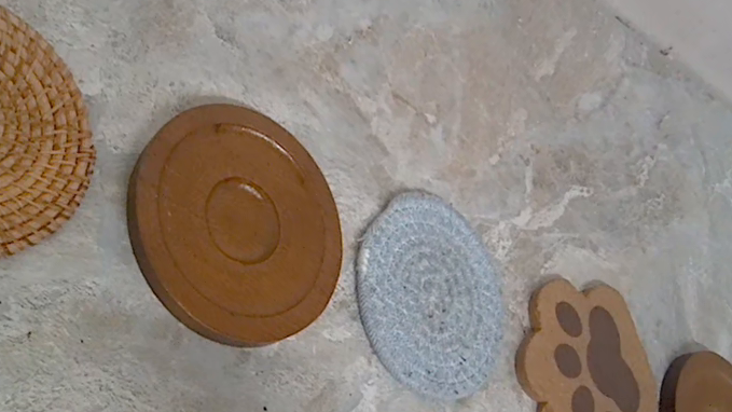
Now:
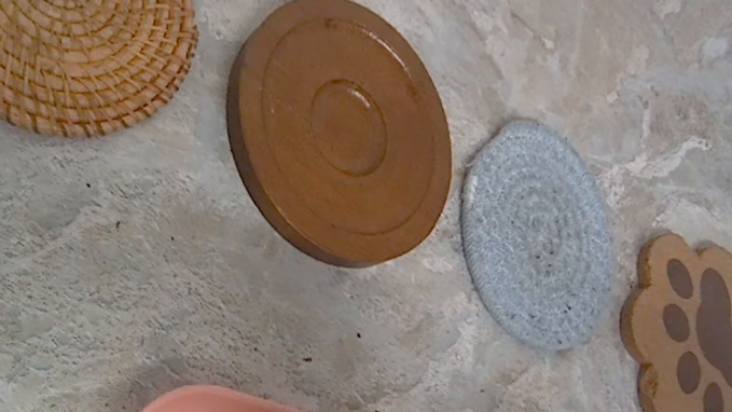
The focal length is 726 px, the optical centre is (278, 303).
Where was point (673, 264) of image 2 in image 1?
[561, 307]
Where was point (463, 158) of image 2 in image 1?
[354, 233]
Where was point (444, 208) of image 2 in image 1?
[339, 282]
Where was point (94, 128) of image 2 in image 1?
[1, 250]
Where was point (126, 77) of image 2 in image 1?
[29, 200]
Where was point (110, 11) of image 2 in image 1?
[11, 142]
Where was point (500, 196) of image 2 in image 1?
[392, 265]
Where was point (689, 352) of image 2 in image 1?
[582, 386]
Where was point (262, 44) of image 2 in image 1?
[156, 154]
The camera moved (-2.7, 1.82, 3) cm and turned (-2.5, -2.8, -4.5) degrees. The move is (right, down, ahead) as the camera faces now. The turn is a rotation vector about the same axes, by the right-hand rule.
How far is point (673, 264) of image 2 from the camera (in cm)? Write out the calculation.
Match in image 1: (561, 307)
Lens distortion: small
Corrected for the turn = (561, 307) rotated by (2.5, 2.8, 4.5) degrees = (603, 299)
Parallax in x = 603 − 673 = -70 px
Pixels from centre = 603 − 278 = 325 px
Depth = (focal length × move right − pixels from centre × move ahead) / parallax = (726 × (-2.7) − 325 × 3) / (-70) = (-1960.2 − 975) / (-70) = -2935.2 / (-70) = 41.9 cm
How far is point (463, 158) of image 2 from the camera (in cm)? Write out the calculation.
Match in image 1: (354, 233)
Lens distortion: small, but non-square pixels can throw off triangulation
Estimated depth ≈ 35.4 cm
